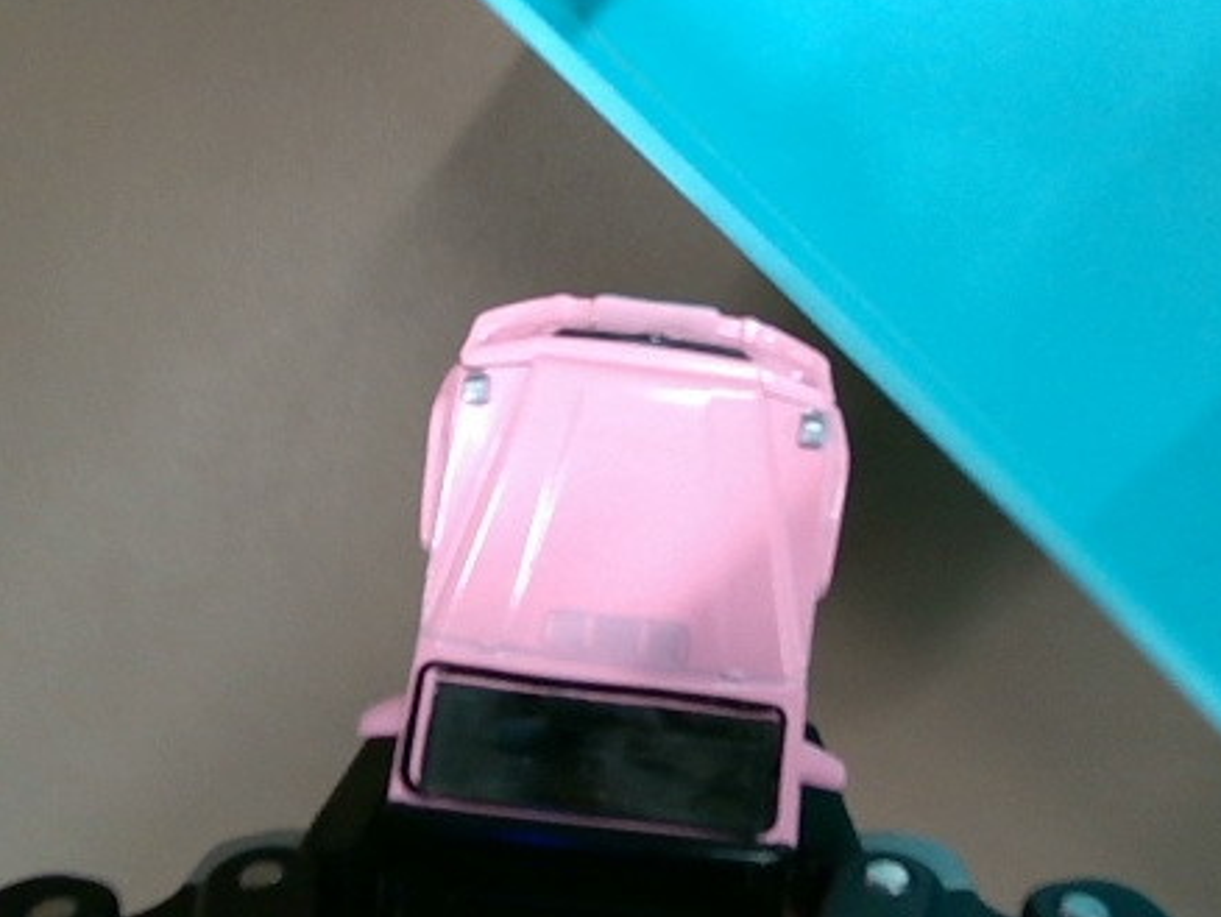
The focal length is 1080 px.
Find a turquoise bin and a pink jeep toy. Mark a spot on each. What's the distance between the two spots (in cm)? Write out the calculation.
Turquoise bin: pixel (1102, 54), depth ≈ 26.1 cm
Pink jeep toy: pixel (639, 458), depth ≈ 13.2 cm
Gap in the image plane ≈ 14.1 cm
Depth gap = 26.1 - 13.2 = 12.9 cm
Distance = sqrt(gap in the image plane^2 + depth gap^2) = sqrt(14.1^2 + 12.9^2) = 19.1 cm
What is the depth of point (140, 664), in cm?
29.4
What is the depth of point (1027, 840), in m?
0.298
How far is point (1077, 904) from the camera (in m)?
0.106
